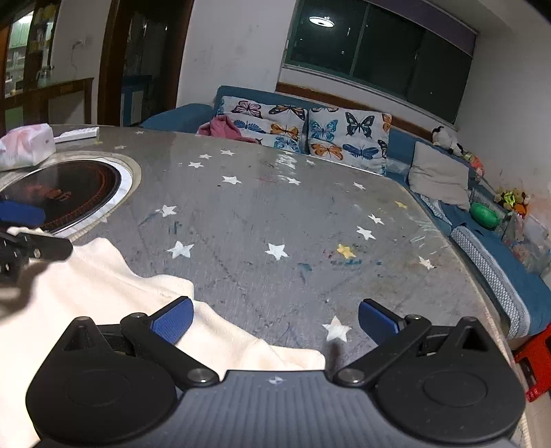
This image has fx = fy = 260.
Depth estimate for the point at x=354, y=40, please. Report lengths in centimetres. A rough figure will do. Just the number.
188
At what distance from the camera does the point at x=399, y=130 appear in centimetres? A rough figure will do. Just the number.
179
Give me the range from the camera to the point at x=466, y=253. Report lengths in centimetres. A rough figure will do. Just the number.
116
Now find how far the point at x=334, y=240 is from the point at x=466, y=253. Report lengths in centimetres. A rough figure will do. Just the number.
135
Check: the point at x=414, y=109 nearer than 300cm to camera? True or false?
True.
